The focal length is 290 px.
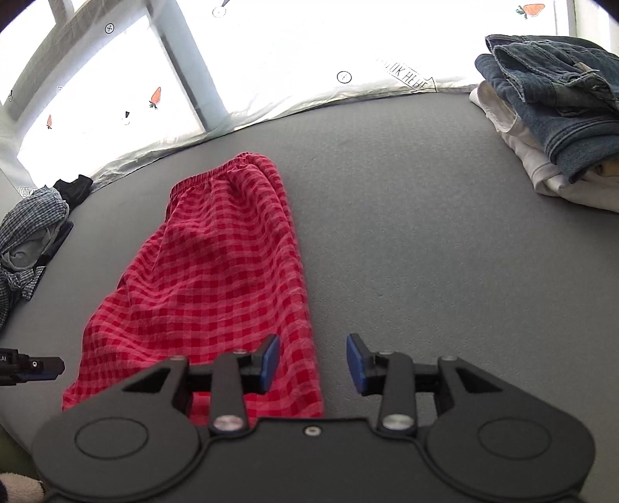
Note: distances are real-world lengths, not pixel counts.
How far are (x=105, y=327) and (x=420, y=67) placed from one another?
65.1 centimetres

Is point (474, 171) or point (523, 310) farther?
point (474, 171)

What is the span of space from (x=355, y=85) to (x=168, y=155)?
485 mm

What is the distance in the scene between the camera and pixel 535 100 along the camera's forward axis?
18.9 cm

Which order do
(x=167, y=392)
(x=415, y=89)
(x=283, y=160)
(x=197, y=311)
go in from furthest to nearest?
(x=415, y=89), (x=283, y=160), (x=197, y=311), (x=167, y=392)

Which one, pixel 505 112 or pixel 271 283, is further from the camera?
pixel 505 112

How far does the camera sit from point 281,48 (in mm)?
438

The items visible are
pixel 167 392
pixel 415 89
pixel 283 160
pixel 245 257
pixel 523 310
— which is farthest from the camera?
pixel 415 89

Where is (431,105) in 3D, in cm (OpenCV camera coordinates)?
(20.8, -29.4, 42.7)

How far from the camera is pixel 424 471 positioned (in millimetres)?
40

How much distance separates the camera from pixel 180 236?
28.4 cm

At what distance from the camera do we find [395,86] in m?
0.478

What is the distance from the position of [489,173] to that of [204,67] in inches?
22.44

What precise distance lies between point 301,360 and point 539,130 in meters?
0.306

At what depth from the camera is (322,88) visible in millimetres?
507

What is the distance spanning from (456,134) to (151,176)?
2.058 feet

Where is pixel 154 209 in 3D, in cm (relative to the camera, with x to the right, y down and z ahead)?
(-28.2, -10.3, 44.1)

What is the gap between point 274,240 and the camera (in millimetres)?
257

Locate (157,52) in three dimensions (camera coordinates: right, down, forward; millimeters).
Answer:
(-346, -474, 423)

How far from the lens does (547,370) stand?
14.0 cm

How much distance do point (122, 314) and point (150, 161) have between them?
60.8cm

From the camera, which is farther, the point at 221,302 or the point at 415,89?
the point at 415,89

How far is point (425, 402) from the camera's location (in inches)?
5.92
